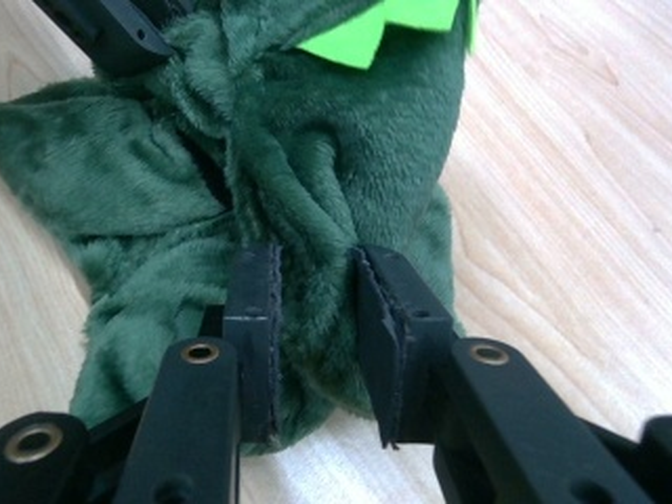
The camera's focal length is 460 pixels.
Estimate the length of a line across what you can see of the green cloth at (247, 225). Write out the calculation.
Actual span ~ 13.5 cm
Edges: (45, 225), (448, 225)
Apparent span = 448 - 45 = 403 px
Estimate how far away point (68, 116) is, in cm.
15.3
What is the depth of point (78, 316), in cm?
15.4
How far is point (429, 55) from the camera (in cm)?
12.6
